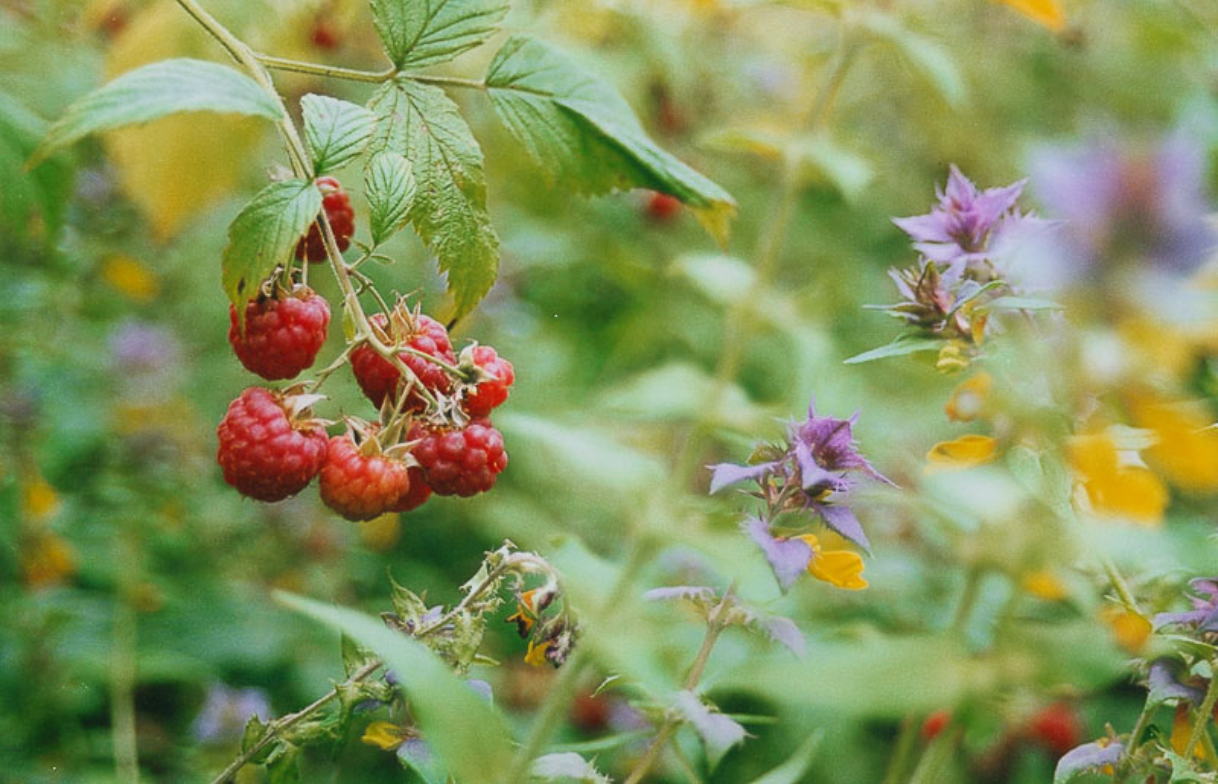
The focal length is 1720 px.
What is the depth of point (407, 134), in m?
0.293
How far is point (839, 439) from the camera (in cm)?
26.9
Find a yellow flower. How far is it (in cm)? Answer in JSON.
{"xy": [1116, 481], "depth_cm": 22.9}
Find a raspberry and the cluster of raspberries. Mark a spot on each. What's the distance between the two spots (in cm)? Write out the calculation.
Raspberry: at (268, 446), depth ≈ 28.8 cm
Cluster of raspberries: at (366, 449), depth ≈ 29.1 cm
Difference in the image plane ≈ 1.6 cm
Depth difference = 29.1 - 28.8 = 0.3 cm
Straight-line distance = √(difference in the image plane² + depth difference²) = √(1.6² + 0.3²) = 1.6 cm
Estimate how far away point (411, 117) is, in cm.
29.6
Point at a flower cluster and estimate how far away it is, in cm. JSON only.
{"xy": [807, 490], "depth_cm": 26.4}
